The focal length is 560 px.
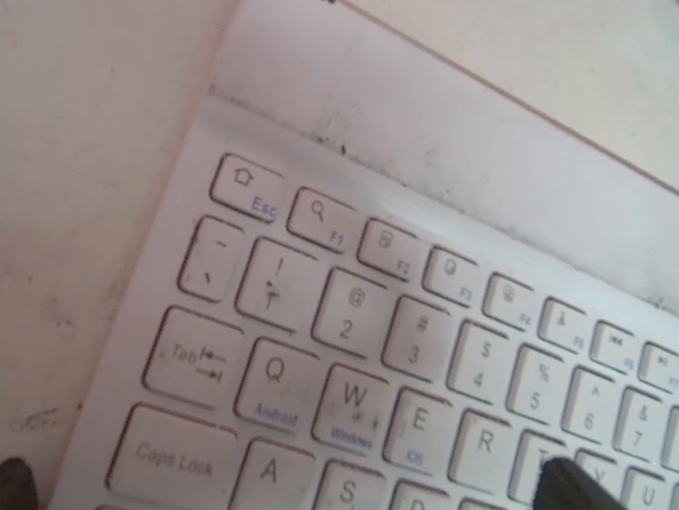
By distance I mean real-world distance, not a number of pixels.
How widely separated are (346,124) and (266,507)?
0.07 meters

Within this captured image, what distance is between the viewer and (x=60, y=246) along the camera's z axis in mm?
97

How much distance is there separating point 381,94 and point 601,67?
66 mm

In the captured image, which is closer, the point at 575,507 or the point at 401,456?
the point at 575,507

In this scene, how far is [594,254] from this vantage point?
150 millimetres

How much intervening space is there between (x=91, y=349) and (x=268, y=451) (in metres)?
0.04

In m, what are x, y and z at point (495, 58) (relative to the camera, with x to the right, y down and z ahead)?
(0.037, -0.044, 0.134)

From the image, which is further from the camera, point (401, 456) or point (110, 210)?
point (401, 456)

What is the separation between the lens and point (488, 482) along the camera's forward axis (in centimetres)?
14.1

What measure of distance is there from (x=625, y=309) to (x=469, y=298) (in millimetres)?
48

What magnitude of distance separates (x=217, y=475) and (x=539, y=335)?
8.1 centimetres

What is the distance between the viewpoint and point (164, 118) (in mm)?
103

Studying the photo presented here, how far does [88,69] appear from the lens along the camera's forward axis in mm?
96

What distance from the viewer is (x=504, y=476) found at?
142 millimetres

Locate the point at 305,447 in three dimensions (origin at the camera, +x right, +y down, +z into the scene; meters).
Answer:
(-0.008, 0.036, 0.120)

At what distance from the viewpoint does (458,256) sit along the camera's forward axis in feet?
0.44

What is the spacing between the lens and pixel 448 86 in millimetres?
129

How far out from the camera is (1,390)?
0.312 feet

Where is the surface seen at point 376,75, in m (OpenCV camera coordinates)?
(0.008, -0.037, 0.121)
